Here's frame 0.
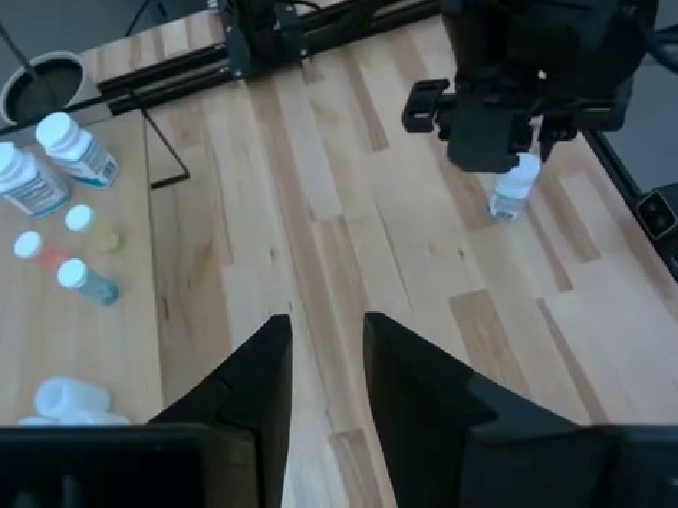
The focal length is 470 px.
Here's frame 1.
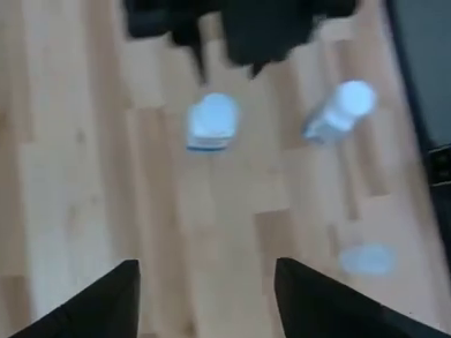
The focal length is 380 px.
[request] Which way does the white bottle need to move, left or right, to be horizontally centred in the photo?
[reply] left
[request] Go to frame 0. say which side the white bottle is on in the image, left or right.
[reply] left
